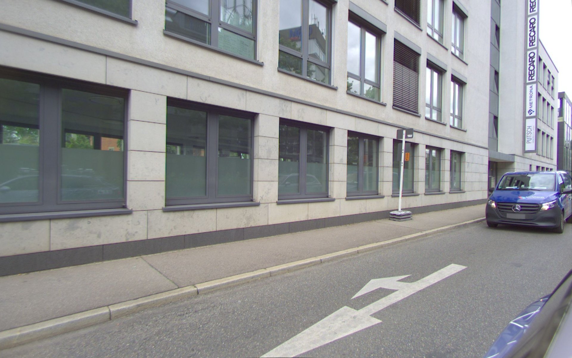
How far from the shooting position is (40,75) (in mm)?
4369

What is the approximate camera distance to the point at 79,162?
4773 mm

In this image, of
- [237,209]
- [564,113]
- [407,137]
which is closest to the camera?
[237,209]

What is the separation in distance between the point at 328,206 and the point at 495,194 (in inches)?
233

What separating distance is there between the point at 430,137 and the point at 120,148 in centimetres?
1183

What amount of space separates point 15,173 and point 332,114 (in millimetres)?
6921

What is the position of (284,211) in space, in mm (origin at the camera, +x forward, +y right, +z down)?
(7272, 49, 860)

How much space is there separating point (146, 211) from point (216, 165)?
65.9 inches

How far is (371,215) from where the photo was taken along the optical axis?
9.71 metres

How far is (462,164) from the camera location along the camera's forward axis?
1566 cm

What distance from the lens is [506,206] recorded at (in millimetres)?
9324

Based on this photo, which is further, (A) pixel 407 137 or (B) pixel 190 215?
(A) pixel 407 137

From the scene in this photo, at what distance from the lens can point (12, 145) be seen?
4.23 m

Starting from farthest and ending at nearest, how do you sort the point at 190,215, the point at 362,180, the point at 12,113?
the point at 362,180
the point at 190,215
the point at 12,113

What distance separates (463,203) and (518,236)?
7813mm

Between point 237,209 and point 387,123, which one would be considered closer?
point 237,209

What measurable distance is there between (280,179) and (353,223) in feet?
9.39

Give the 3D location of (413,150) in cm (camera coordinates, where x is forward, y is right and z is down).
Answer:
(1234, 549, -101)

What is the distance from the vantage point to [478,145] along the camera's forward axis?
650 inches

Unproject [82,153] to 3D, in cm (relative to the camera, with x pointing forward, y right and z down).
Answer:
(480, -324, -35)

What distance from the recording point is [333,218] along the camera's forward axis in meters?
8.47

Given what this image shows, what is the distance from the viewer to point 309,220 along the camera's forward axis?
7853mm

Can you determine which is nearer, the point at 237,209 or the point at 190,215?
the point at 190,215
